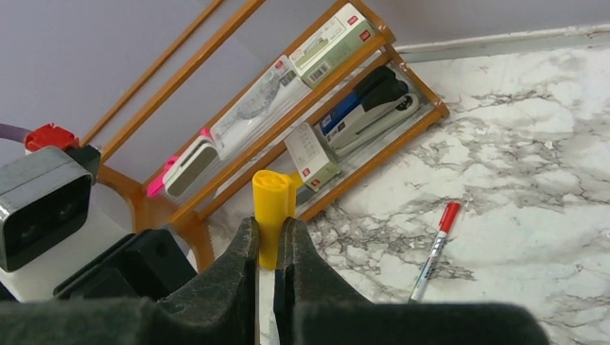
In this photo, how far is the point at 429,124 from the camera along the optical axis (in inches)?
23.38

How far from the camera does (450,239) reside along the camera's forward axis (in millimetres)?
517

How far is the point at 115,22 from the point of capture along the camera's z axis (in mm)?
724

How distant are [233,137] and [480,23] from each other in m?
0.404

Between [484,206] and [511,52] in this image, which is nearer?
[484,206]

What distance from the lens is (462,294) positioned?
479 mm

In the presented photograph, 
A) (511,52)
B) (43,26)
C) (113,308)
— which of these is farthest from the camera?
(43,26)

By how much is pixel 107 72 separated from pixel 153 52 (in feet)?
0.329

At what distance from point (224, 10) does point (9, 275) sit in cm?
45.8

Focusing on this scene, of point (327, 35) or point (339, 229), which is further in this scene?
point (339, 229)

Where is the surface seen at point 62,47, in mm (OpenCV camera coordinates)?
(-402, -207, 666)

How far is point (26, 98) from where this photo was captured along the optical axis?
25.01 inches

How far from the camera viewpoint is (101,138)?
60.9cm

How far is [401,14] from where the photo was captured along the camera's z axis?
65.0 centimetres

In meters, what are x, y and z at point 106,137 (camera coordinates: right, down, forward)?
(-0.297, -0.052, 0.604)

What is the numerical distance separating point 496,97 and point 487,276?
0.249m

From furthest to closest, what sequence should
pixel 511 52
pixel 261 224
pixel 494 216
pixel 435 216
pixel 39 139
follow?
pixel 511 52 → pixel 435 216 → pixel 494 216 → pixel 39 139 → pixel 261 224

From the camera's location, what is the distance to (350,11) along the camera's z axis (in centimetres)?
53.8

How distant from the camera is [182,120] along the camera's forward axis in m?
0.824

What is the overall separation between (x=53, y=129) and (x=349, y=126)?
0.482 m

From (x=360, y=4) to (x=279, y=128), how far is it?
0.196 meters

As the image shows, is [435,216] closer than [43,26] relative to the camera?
Yes

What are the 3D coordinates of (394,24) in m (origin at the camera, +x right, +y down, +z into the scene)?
(0.147, -0.243, 0.675)
